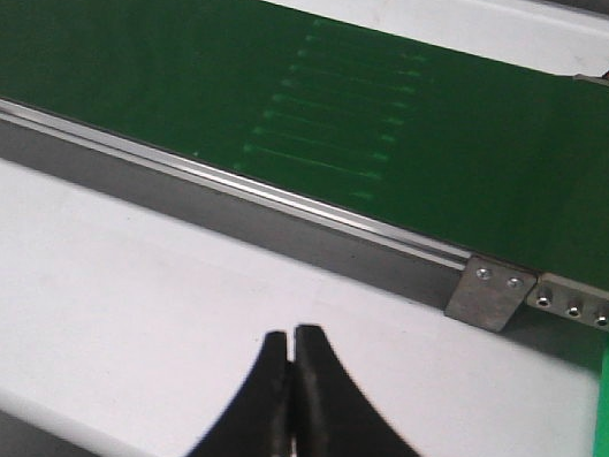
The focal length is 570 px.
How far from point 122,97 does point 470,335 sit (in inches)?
9.95

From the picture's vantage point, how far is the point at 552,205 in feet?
1.005

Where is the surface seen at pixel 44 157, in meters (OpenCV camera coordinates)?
(-0.178, -0.049, 0.384)

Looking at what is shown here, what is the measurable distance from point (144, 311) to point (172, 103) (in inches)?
4.99

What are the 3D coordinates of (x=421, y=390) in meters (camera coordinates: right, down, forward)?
(0.066, 0.091, 0.322)

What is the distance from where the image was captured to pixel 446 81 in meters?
0.355

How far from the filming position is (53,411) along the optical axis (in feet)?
1.011

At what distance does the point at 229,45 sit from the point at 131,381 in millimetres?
217

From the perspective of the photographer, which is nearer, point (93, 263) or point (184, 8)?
point (93, 263)

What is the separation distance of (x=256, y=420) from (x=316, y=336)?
3.1cm

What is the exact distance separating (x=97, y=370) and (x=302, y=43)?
0.238 m

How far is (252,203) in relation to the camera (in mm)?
327

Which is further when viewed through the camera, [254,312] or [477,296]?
[254,312]

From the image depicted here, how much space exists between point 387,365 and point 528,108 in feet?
0.572

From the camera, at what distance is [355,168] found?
0.317m

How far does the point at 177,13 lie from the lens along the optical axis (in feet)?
1.260

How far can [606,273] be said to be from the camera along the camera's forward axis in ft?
0.935

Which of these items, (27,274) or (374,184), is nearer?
(374,184)

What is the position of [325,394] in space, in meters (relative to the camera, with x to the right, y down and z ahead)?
(0.003, 0.025, 0.086)

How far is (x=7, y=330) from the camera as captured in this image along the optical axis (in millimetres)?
330

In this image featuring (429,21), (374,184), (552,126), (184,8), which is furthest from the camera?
(429,21)

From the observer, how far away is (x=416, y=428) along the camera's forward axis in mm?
311

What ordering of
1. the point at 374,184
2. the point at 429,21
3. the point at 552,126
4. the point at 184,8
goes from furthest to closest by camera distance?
the point at 429,21
the point at 184,8
the point at 552,126
the point at 374,184
